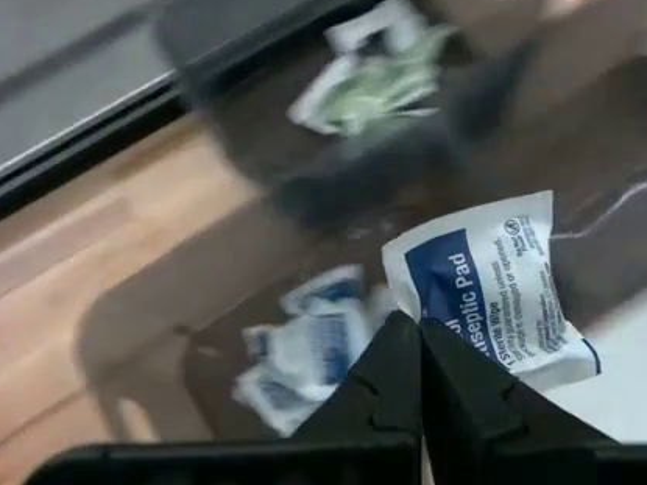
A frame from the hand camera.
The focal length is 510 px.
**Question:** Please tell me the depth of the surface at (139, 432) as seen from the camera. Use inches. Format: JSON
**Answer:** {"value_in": 11.5}

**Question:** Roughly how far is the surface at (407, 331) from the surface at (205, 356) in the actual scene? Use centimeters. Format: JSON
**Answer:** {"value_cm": 23.2}

